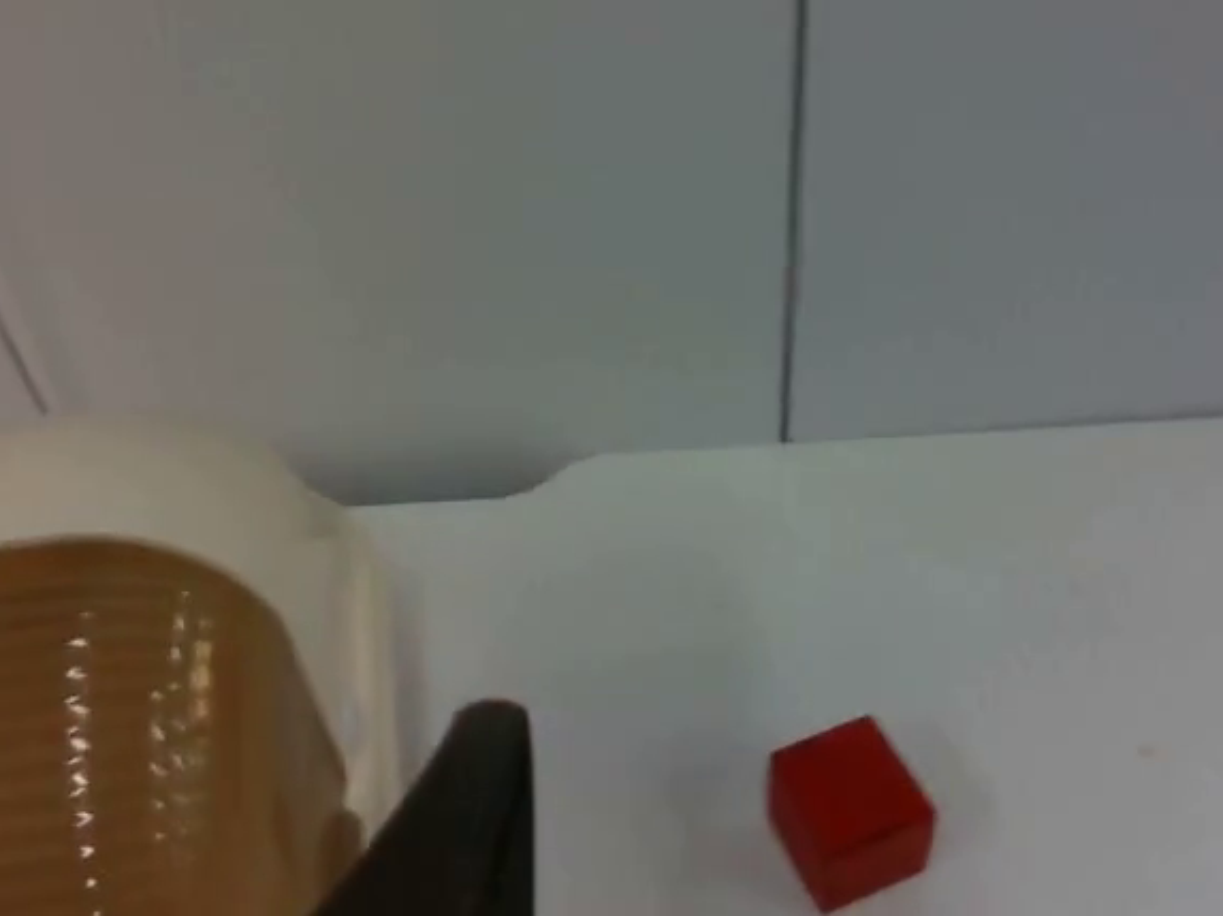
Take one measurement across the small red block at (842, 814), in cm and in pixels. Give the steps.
Actual size ≈ 6.0 cm
Endpoints: (785, 843), (912, 779)
Size in the image = √((912 − 785)² + (843 − 779)²) = 142 px
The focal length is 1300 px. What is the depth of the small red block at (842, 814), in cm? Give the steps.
Distance from the camera = focal length × actual size ÷ size in the image = 1300 × 6.0 ÷ 142 = 54.9 cm
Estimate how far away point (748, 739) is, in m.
0.600
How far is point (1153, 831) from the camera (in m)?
0.556
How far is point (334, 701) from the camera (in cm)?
43.4
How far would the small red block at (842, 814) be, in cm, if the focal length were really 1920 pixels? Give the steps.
Distance from the camera = focal length × actual size ÷ size in the image = 1920 × 6.0 ÷ 142 = 81.1 cm
